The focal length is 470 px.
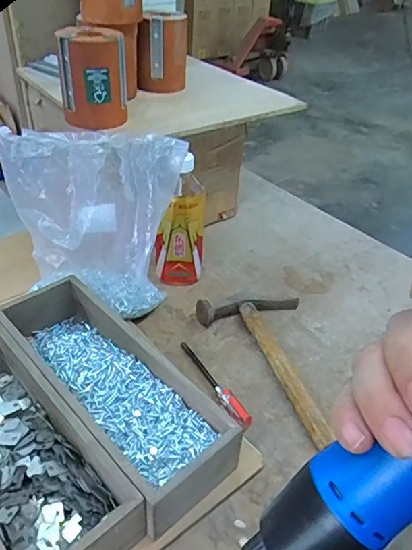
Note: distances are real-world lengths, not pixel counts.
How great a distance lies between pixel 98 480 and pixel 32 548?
0.220 ft

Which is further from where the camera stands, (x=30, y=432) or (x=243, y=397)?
(x=243, y=397)

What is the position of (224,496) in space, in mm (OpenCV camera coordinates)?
(17, 201, 430)

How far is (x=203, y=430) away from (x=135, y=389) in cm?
8.1

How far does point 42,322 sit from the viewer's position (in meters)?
0.554

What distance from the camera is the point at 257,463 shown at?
0.448m

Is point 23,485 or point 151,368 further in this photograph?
point 151,368

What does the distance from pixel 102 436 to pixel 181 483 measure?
7.7 centimetres

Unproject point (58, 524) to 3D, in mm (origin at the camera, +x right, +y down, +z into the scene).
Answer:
(-116, 195, 370)

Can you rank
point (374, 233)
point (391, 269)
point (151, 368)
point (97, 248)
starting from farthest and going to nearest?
1. point (374, 233)
2. point (391, 269)
3. point (97, 248)
4. point (151, 368)

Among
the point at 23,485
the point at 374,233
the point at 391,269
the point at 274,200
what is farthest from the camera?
the point at 374,233

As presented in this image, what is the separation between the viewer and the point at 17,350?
460 mm

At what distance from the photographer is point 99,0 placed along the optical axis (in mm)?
585

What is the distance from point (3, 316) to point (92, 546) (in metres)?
0.256

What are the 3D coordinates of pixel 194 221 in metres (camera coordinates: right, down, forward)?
(-0.015, -0.070, 0.616)

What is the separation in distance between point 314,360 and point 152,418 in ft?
0.738

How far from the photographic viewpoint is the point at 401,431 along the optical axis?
158 millimetres

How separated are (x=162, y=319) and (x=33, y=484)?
0.878ft

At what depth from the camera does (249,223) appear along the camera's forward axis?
80.9 cm

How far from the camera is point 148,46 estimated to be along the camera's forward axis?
66.4 cm

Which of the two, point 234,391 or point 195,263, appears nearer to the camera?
point 234,391

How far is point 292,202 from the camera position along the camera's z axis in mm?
866

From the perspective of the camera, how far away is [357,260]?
0.741 meters
